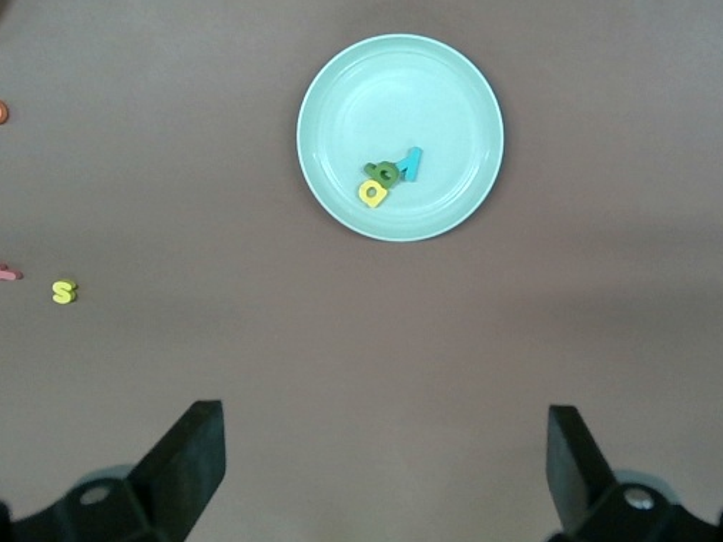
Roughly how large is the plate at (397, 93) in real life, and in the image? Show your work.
Actual size ≈ 19.7 cm
Opposite edges: (400, 34), (400, 240)
Size in pixels = 240 - 34 = 206 px
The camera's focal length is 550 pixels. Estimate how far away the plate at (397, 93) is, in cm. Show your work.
Distance = focal length · actual size / size in pixels = 550 · 19.7 / 206 = 52.6 cm
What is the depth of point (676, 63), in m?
0.537
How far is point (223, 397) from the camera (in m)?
0.612
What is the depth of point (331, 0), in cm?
52.7
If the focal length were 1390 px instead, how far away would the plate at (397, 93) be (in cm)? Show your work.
Distance = focal length · actual size / size in pixels = 1390 · 19.7 / 206 = 132.9 cm
